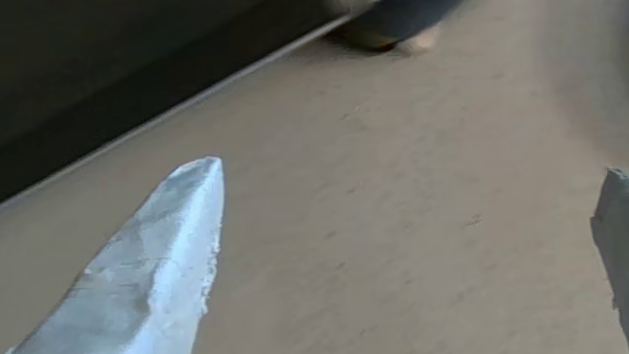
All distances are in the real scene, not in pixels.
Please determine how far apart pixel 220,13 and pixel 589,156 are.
7.8 inches
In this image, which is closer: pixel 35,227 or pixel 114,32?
pixel 114,32
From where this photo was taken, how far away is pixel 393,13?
12.9 inches
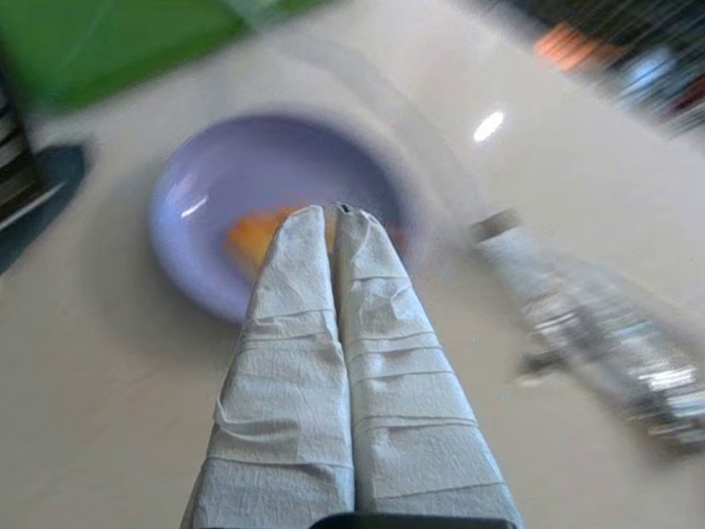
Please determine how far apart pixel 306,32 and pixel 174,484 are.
16.8 inches
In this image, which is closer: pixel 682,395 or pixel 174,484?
pixel 174,484
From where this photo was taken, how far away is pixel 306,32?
22.5 inches
